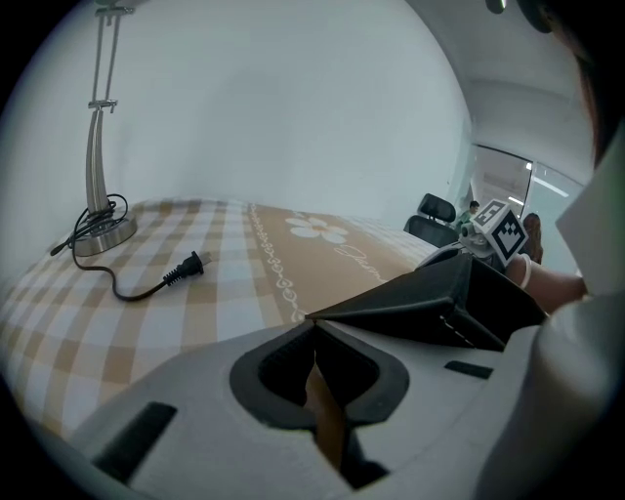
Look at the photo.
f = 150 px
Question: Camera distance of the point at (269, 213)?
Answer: 42.6 cm

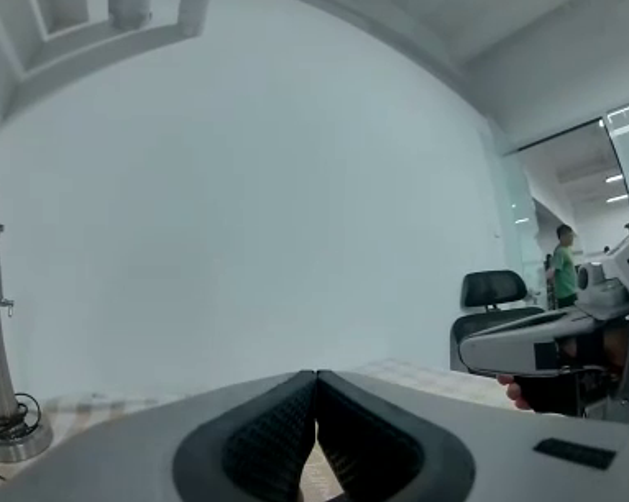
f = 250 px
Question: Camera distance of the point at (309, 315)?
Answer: 69.5 cm

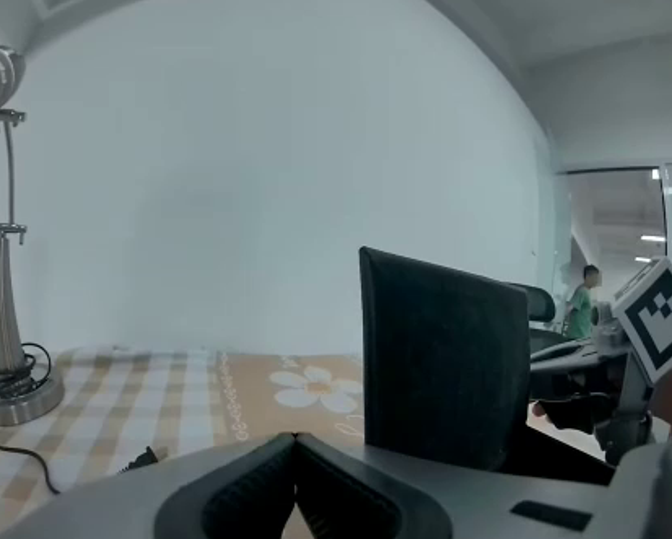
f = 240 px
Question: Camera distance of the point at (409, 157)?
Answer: 76.6 cm

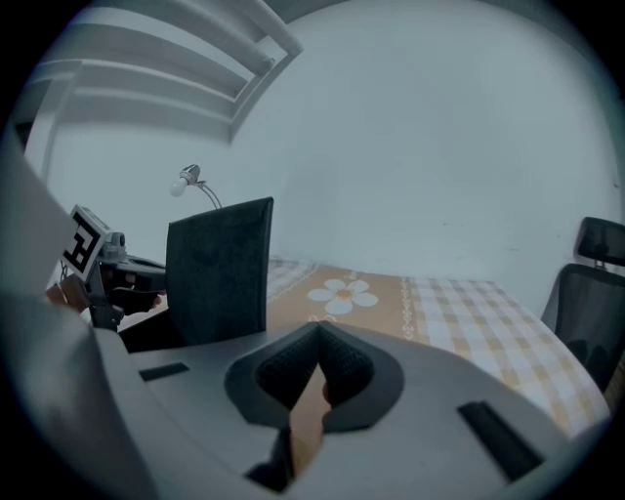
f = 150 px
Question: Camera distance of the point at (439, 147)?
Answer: 31.9 cm

